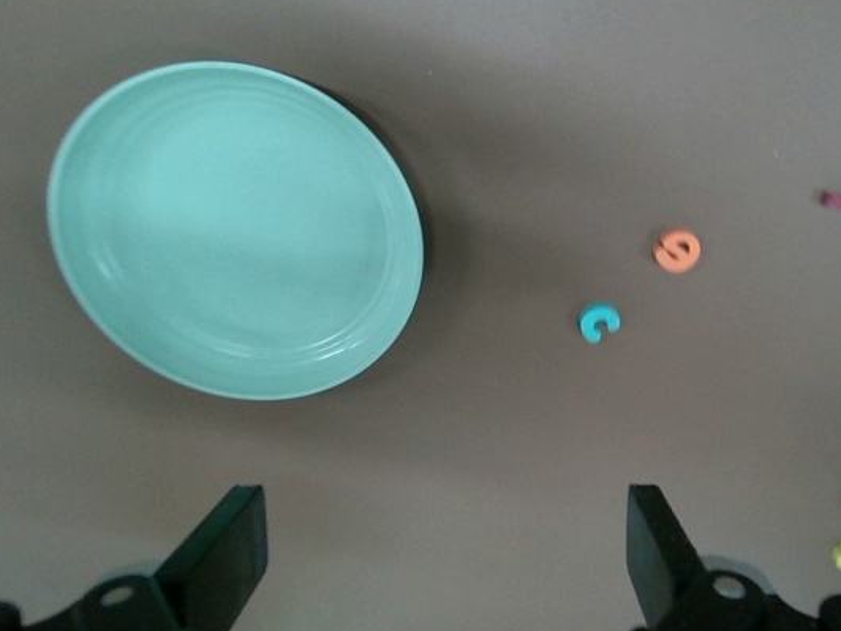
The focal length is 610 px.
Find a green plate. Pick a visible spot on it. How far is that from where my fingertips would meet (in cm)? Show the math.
Where the fingertips would meet: at (448, 498), depth ≈ 16.4 cm
Green plate: at (237, 231), depth ≈ 34.9 cm
Forward = object depth − fingertip depth = 34.9 − 16.4 = 18.5 cm
Right of the fingertips ≈ -13.2 cm
Down from the fingertips ≈ -8.2 cm
Distance = √(forward² + right² + down²) = √(18.5² + (-13.2)² + (-8.2)²) = 24.2 cm
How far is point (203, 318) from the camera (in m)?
0.368
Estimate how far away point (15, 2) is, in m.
0.302
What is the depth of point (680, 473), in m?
0.443
